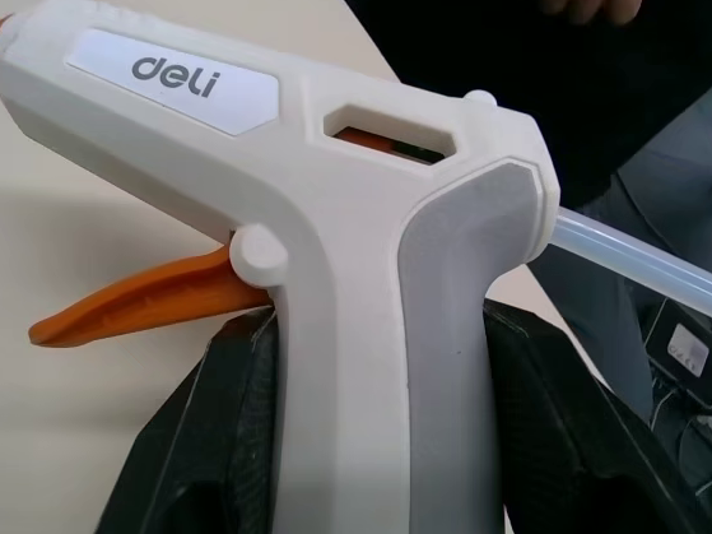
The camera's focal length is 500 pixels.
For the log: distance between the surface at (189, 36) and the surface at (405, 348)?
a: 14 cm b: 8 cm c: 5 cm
b
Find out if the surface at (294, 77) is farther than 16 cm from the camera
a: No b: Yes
a
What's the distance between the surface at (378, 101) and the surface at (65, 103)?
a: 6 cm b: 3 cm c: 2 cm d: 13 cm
a
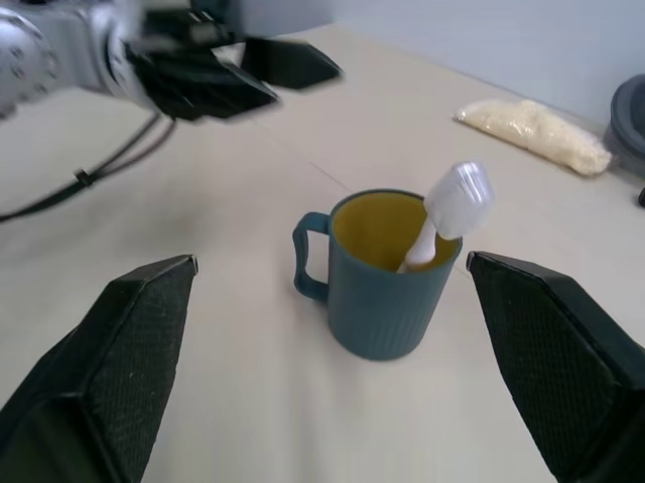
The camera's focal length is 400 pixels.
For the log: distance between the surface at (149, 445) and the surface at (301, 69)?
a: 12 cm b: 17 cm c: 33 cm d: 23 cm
d
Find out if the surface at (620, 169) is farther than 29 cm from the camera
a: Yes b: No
a
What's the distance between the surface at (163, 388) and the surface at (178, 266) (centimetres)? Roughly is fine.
3 cm
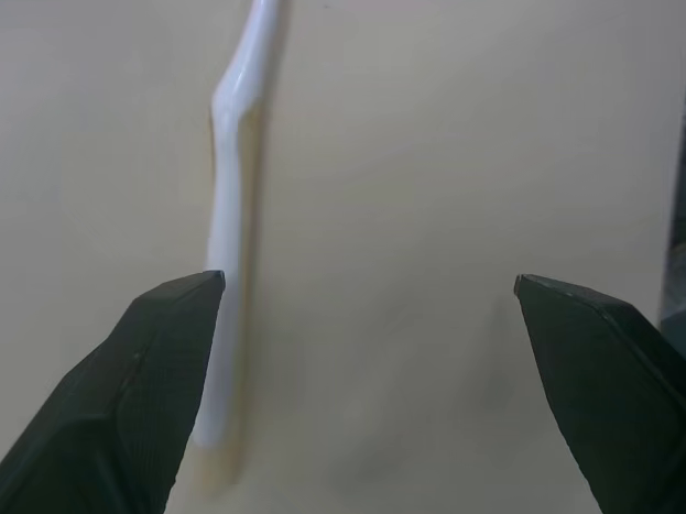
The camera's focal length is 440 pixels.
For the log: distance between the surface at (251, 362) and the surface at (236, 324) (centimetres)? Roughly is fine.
1 cm
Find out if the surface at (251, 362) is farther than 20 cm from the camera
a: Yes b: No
b
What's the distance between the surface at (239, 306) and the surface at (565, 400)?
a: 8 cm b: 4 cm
a
